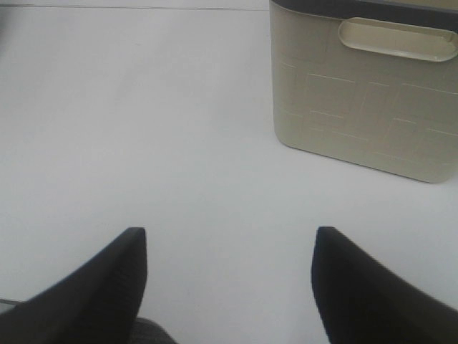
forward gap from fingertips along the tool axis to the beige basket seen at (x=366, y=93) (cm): 23.6
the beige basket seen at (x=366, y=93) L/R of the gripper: right
